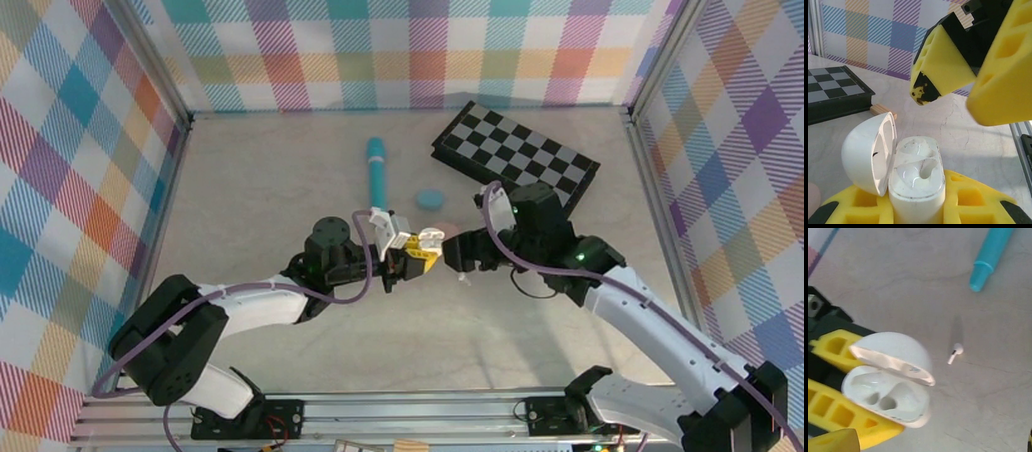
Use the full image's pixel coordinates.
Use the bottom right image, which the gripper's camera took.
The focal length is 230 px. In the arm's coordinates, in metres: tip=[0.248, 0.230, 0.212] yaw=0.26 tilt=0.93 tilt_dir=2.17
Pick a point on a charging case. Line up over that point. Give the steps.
Charging case: at (892, 402)
Going straight down, the gripper lands at: (1016, 446)
Error right in the picture ~ -0.031 m
Error up in the picture ~ 0.019 m
Picture right, in the arm's axes = (cos(yaw), sin(yaw)) = (cos(0.26), sin(0.26)) = (0.966, 0.257)
Picture up, in the arm's axes = (-sin(yaw), cos(yaw)) = (-0.257, 0.966)
Move = error right * picture right + error up * picture up = -0.031 * (0.966, 0.257) + 0.019 * (-0.257, 0.966) = (-0.035, 0.010) m
Target = tip + move = (0.248, 0.230) + (-0.035, 0.010) = (0.213, 0.240) m
Distance to move = sqrt((-0.035)**2 + 0.010**2) = 0.036 m
Lined up before the move (within 0.02 m)? 0.036 >= 0.02, so no
